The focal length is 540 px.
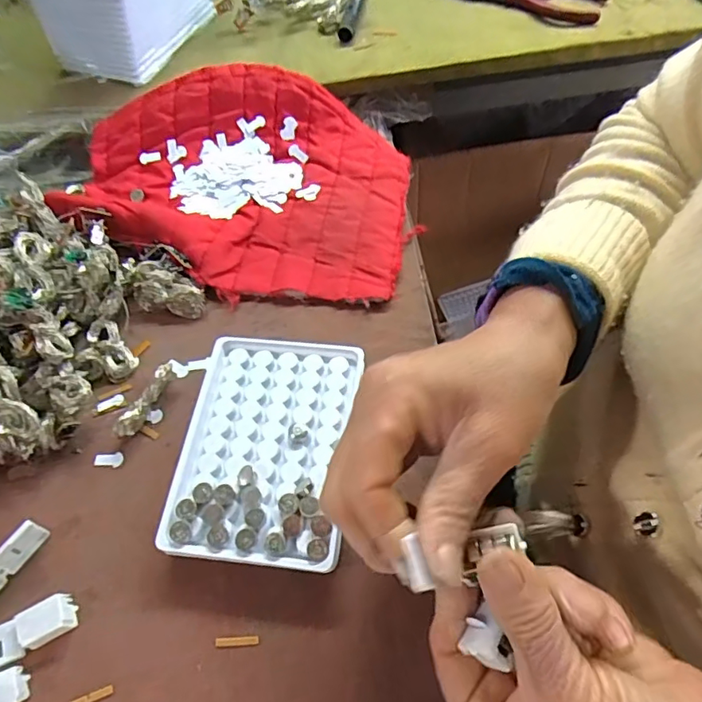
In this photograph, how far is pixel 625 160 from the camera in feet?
1.027

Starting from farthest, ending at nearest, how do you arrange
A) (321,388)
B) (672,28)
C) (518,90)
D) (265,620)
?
(518,90)
(672,28)
(321,388)
(265,620)

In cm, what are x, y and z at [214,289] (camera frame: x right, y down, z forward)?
(-9.8, -4.4, 39.0)

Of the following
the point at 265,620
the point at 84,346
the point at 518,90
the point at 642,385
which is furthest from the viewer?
the point at 518,90

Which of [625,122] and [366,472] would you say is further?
[625,122]

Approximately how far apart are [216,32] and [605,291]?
0.454 metres

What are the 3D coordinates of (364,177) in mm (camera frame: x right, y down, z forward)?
(11, -141, 440)

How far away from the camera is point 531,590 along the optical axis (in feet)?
0.622

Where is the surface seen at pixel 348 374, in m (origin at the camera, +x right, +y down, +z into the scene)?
(-0.002, 0.014, 0.330)

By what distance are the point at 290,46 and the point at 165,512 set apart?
0.417m

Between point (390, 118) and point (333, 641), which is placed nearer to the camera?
point (333, 641)

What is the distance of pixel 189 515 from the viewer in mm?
286

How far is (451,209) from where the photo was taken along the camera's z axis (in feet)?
2.745

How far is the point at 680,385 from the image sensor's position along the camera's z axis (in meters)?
0.229

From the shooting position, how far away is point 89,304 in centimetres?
39.1

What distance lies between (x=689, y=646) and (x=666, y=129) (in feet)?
0.890

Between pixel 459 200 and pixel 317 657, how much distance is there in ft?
2.296

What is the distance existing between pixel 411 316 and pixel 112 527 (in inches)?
8.94

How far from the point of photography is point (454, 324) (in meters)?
1.044

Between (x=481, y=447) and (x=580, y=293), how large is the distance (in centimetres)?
9.4

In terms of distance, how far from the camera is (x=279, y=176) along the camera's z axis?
44.4cm

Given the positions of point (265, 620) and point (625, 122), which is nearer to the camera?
point (265, 620)

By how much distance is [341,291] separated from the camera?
1.247ft
